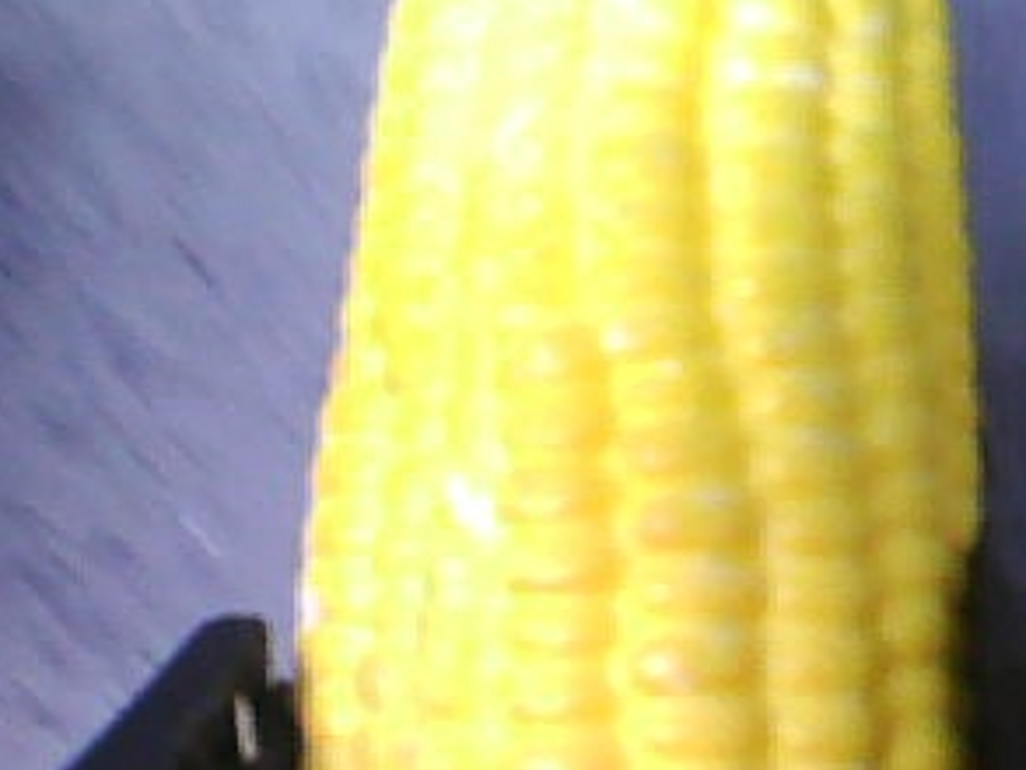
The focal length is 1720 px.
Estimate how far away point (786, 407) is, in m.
0.106
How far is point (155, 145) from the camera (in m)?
0.227
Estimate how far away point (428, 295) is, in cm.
11.1
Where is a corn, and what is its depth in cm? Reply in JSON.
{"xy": [649, 495], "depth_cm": 10.2}
